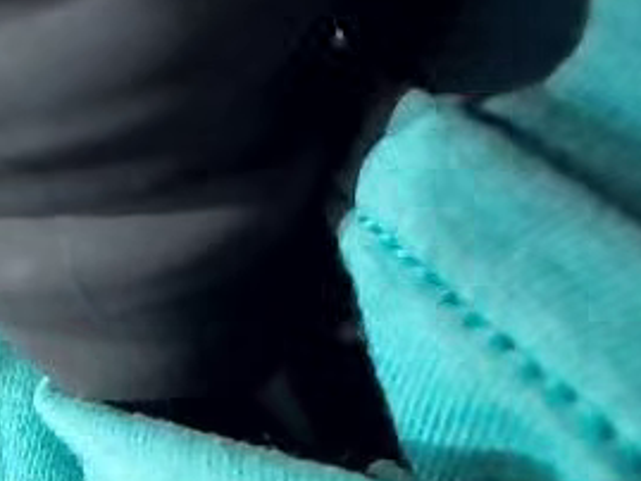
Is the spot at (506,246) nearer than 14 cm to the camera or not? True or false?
true
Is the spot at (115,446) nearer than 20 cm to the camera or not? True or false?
true
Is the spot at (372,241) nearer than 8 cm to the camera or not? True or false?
true
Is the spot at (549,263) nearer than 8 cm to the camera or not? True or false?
true
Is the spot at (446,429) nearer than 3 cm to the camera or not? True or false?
false
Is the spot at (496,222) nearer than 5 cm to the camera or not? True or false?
false
